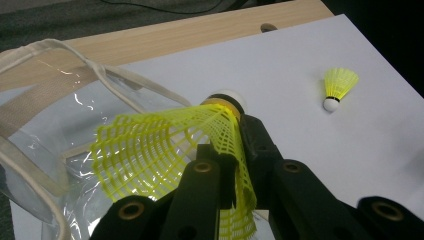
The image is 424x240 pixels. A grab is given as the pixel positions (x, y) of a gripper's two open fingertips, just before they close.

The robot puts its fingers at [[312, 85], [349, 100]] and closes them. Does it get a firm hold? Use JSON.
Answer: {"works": false, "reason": "slips"}

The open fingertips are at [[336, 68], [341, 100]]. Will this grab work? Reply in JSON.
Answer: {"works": false, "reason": "slips"}

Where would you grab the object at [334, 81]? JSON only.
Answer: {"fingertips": [[322, 82], [356, 91]]}

